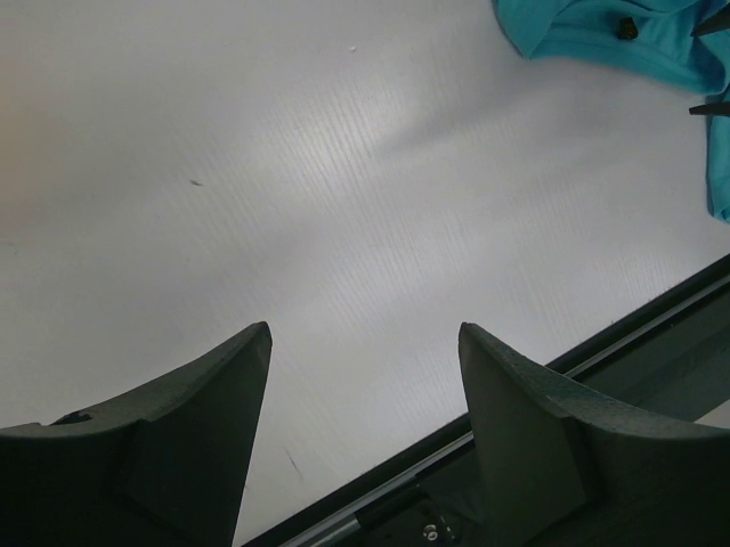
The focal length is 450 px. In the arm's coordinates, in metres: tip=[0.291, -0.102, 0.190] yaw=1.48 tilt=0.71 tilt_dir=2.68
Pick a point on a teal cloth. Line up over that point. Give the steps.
Teal cloth: pixel (576, 29)
Going straight down, the gripper lands at: (292, 249)
Error right in the image ≈ 0.212 m
Error up in the image ≈ 0.156 m
Image right, in the arm's axes = (cos(yaw), sin(yaw)) = (cos(1.48), sin(1.48)) = (0.091, 0.996)
Image up, in the arm's axes = (-sin(yaw), cos(yaw)) = (-0.996, 0.091)
Move = error right × image right + error up × image up = 0.212 × (0.091, 0.996) + 0.156 × (-0.996, 0.091) = (-0.136, 0.225) m
Target = tip + move = (0.291, -0.102) + (-0.136, 0.225) = (0.155, 0.123) m
Length of the move = √((-0.136)² + 0.225²) = 0.263 m
Already lined up (within 0.02 m)? 0.263 ≥ 0.02, so no
